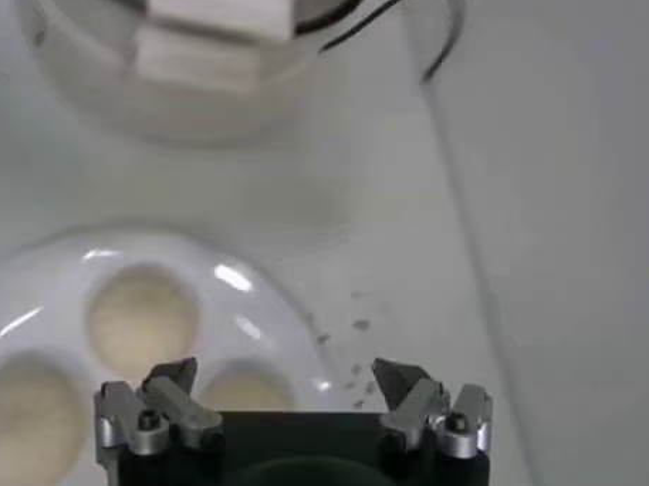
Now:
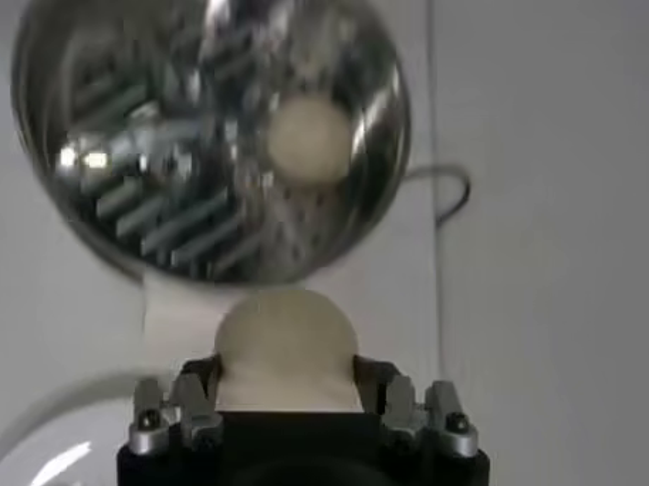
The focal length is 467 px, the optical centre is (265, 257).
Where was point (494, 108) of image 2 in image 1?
out of view
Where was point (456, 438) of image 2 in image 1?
on the gripper
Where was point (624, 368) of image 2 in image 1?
out of view
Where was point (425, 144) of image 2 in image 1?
out of view
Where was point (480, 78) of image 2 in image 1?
out of view
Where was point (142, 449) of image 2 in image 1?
on the gripper
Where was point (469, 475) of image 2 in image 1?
on the gripper
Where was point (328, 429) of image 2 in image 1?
on the gripper
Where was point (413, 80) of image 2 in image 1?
out of view
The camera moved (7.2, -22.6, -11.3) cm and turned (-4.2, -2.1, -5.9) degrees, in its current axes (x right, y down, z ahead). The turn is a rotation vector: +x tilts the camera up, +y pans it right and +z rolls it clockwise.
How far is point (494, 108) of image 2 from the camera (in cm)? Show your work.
In image 1: out of view, so can't triangulate
Depth by eye ≈ 66.9 cm
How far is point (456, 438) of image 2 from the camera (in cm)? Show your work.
In image 1: it moves with the camera, so can't triangulate
Depth by eye ≈ 14.5 cm
